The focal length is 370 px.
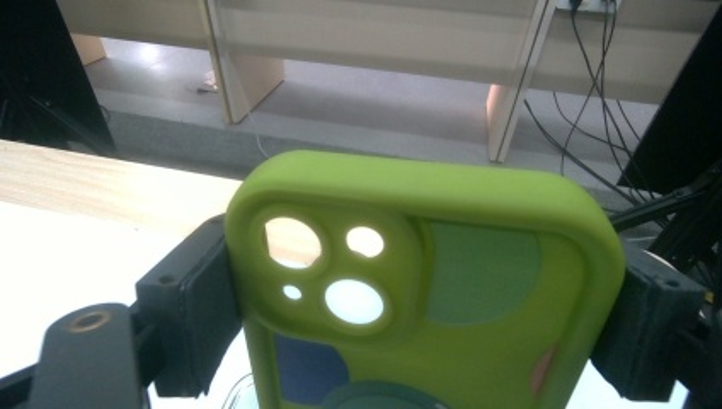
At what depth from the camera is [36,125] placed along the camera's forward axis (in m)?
1.228

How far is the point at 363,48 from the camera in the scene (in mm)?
1375

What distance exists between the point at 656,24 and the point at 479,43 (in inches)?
20.03

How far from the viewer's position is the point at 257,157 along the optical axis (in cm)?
156.9

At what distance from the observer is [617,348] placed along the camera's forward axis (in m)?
0.074

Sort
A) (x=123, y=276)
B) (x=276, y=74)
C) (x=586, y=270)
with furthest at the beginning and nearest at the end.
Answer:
(x=276, y=74) → (x=123, y=276) → (x=586, y=270)

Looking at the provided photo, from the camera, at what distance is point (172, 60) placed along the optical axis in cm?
226.1

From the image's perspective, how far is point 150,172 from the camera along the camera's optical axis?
35.9 centimetres

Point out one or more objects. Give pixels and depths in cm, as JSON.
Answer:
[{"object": "lime-green phone case", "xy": [426, 282], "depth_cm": 7.6}]

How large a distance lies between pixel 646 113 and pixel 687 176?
781mm

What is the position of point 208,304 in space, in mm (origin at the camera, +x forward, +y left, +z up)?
(74, 30, -20)

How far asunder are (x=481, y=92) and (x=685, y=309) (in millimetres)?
2174

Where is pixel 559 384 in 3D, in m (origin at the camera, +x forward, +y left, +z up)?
(0.078, -0.042, -0.038)

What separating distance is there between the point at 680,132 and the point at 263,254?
1.286m

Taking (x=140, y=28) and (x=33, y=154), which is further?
(x=140, y=28)

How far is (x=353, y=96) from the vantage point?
6.435 ft

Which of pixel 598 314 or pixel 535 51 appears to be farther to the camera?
pixel 535 51

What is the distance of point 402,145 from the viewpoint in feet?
5.251
